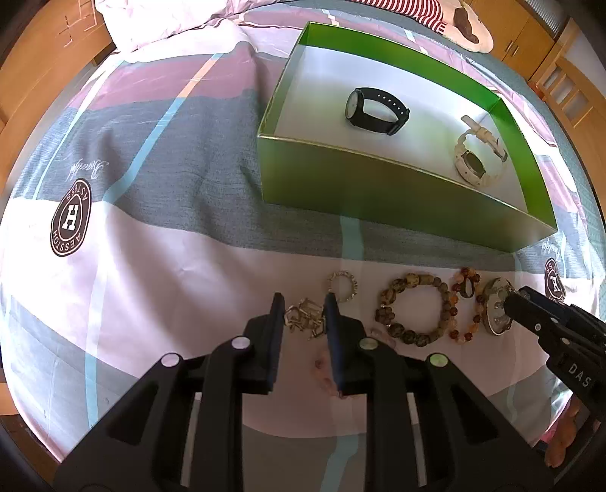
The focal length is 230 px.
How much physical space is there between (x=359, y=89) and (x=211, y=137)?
0.152m

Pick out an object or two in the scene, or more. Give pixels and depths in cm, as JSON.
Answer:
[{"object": "bedspread", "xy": [170, 287], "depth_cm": 14.2}]

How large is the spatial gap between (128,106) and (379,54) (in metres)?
0.317

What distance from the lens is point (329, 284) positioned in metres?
0.157

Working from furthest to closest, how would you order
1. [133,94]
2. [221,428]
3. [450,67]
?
[133,94], [450,67], [221,428]

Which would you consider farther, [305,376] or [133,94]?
[133,94]

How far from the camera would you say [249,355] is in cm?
7.2

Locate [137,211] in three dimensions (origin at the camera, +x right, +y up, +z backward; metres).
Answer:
(-0.137, 0.024, -0.157)

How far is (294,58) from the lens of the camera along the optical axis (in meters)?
0.150

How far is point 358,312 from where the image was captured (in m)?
0.153

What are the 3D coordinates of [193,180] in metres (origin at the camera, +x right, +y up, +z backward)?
(-0.089, 0.049, -0.171)

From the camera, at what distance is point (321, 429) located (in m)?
0.121

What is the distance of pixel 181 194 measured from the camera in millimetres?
166

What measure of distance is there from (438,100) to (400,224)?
0.212 meters

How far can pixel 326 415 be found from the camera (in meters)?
0.126

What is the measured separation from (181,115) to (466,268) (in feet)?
1.044

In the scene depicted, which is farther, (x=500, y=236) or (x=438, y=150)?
(x=438, y=150)

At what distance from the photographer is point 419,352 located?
0.147 meters
